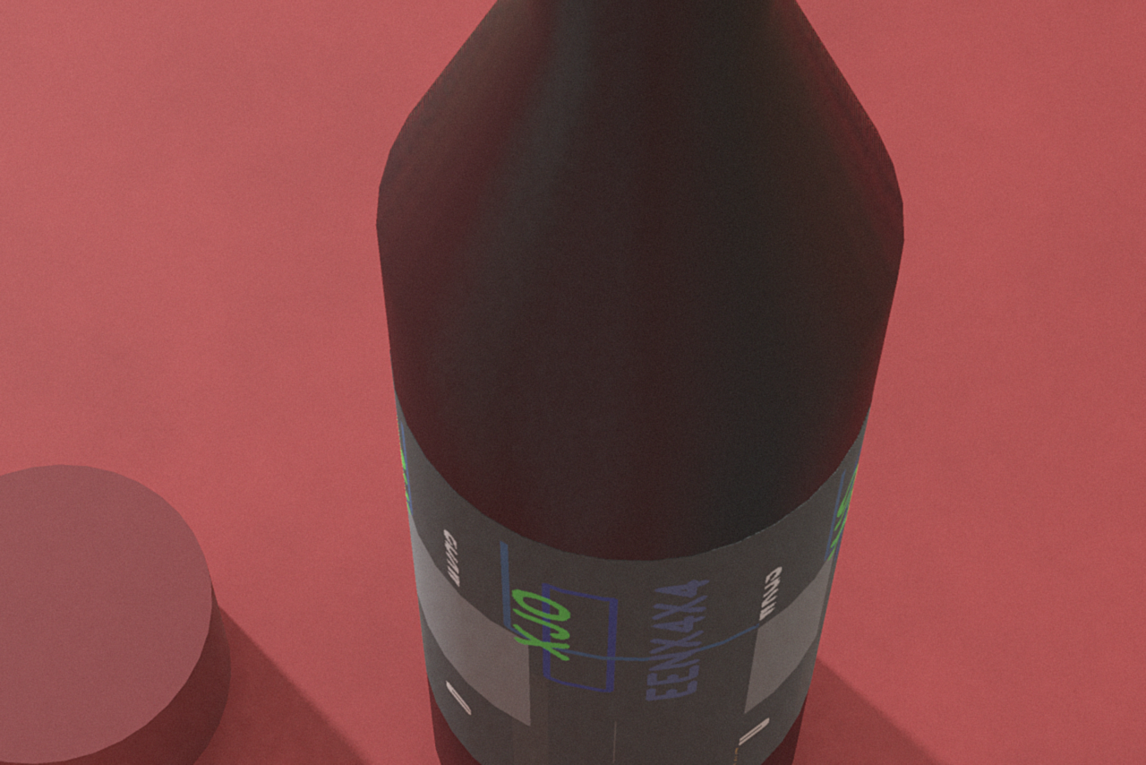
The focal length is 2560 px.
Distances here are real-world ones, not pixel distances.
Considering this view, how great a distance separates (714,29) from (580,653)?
0.136 m

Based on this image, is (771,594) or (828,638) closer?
(771,594)

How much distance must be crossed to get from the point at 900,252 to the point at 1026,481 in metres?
0.203

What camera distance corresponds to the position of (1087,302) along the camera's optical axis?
1.901 feet

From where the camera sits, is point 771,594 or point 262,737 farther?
point 262,737

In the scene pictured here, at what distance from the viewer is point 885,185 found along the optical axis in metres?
0.361

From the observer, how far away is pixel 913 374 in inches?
22.43

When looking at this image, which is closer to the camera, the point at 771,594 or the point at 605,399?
the point at 605,399

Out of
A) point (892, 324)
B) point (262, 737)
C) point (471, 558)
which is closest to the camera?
point (471, 558)

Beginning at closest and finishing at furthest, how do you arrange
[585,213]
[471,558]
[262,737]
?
1. [585,213]
2. [471,558]
3. [262,737]

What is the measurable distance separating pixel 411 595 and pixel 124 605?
0.218 feet

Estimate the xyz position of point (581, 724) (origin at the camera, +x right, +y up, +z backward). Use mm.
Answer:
(1, -58, -439)

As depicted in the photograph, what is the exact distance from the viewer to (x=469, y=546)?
0.399 m

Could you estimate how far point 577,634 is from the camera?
407mm

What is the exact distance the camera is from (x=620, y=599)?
1.289 ft

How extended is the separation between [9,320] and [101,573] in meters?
0.092

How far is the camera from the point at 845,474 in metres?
0.397

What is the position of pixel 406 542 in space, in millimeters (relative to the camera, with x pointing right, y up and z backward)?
(-36, -34, -549)

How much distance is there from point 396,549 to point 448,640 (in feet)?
0.344

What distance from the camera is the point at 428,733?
52.7 centimetres

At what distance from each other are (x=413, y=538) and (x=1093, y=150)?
235 mm

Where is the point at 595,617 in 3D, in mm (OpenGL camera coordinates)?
(4, -37, -399)

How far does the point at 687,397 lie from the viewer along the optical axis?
1.132ft
